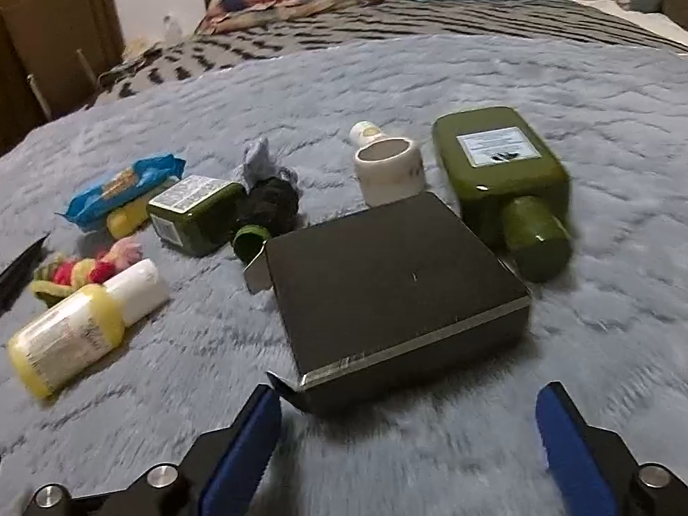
Determine the physical width of the black box. In metres, please. ~0.071 m.
Which is nearest the camera out of the large green bottle and the small white cup? The large green bottle.
How far does the black box lie from the point of view of this shot in metres? ~0.133 m.
